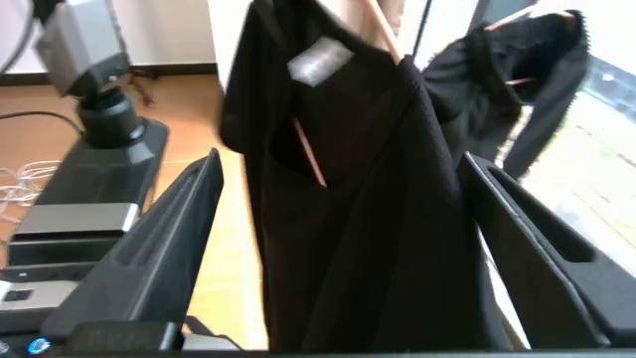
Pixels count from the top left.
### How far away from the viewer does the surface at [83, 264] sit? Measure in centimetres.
approximately 42 cm

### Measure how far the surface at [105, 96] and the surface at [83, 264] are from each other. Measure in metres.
approximately 0.25 m

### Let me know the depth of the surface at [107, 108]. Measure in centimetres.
approximately 50 cm

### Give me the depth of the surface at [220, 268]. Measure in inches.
approximately 49 in

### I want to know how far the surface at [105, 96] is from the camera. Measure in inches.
approximately 20 in

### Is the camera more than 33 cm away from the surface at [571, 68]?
yep

